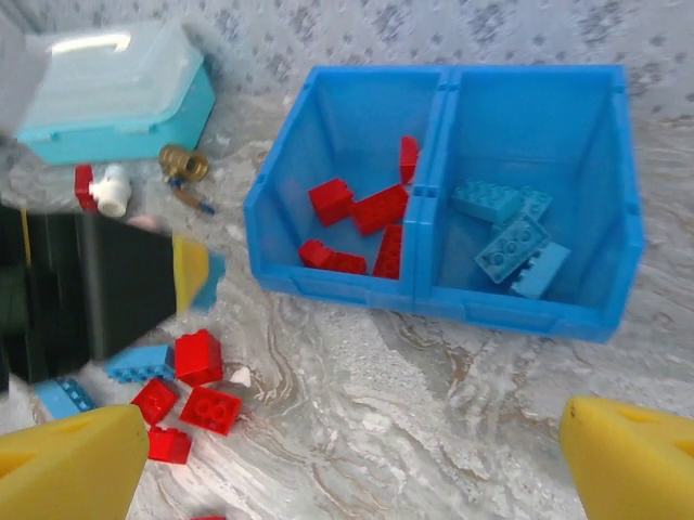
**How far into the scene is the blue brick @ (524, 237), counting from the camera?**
That's 39.0 cm.

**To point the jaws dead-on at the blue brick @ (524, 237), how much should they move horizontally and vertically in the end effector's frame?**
To center the blue brick @ (524, 237) on the tool axis, the gripper moves 16.2 cm to the right and 7.5 cm down.

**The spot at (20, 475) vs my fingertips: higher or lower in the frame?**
In the frame, the spot at (20, 475) appears lower than the fingertips.

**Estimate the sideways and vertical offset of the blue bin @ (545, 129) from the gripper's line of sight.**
20.7 cm to the right and 0.8 cm up, roughly.

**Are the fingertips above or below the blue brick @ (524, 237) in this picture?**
In the picture, the fingertips are below the blue brick @ (524, 237).

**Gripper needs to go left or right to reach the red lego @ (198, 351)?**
Hmm, left.

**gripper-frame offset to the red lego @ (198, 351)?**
Measured from the fingertips in the gripper's own frame, the red lego @ (198, 351) lies 13.7 cm to the left, 16.8 cm down and 24.4 cm forward.

